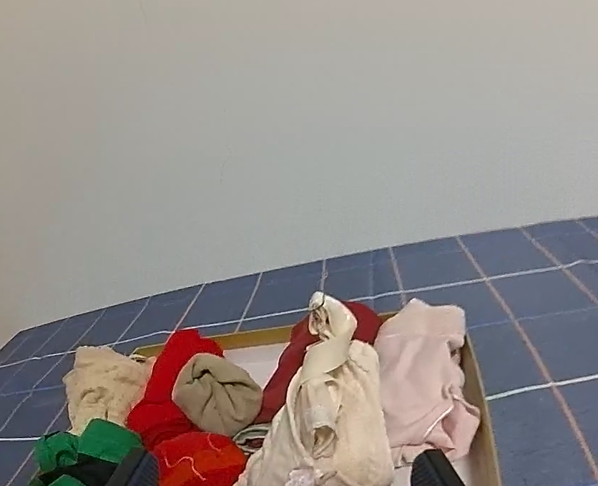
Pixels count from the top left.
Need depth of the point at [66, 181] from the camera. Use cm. ~60.4 cm.
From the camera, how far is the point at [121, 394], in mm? ~289 mm.
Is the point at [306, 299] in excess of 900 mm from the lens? No.
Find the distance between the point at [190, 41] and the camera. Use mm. ~521 mm.
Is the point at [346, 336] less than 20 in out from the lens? Yes.
